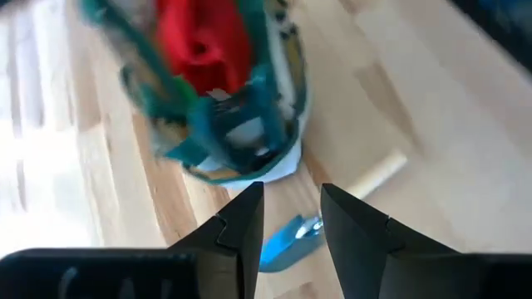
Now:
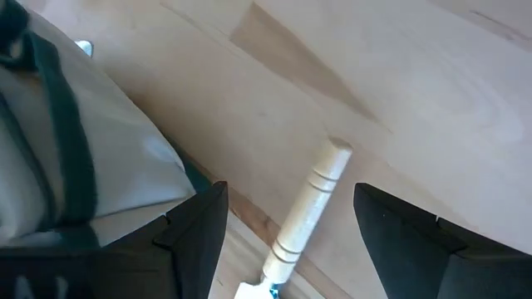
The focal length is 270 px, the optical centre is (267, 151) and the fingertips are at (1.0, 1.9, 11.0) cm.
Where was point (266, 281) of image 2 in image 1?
[315, 218]
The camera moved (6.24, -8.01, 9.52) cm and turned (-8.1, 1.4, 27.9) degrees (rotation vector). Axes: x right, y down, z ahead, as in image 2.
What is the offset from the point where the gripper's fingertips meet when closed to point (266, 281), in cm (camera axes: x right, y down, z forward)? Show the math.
Same point in image 1: (315, 218)
Lens distortion: small
Corrected for the turn = (315, 218) rotated by (8.1, -1.4, -27.9) degrees = (324, 152)
Shift in y = 152 − 281 = -129 px
Pixels from centre = 152 − 151 = 1 px
Depth = (focal length × move down − pixels from centre × move ahead) ÷ shift = (270 × (-8.01) − 1 × 9.52) ÷ (-129) = (-2162.7 − 9.52) ÷ (-129) = -2172.22 ÷ (-129) = 16.8 cm
Right of the camera = (x − centre x) × depth ÷ focal length = (266 − 267) × 16.8 ÷ 270 = -0.1 cm
Down from the camera = (y − centre y) × depth ÷ focal length = (281 − 151) × 16.8 ÷ 270 = 8.1 cm
From the fingertips = (right, down, depth) − fingertips = (-0.1, 8.1, 16.8) − (1.0, 1.9, 11.0) = (-1.1, 6.2, 5.8) cm
Between the fingers? no
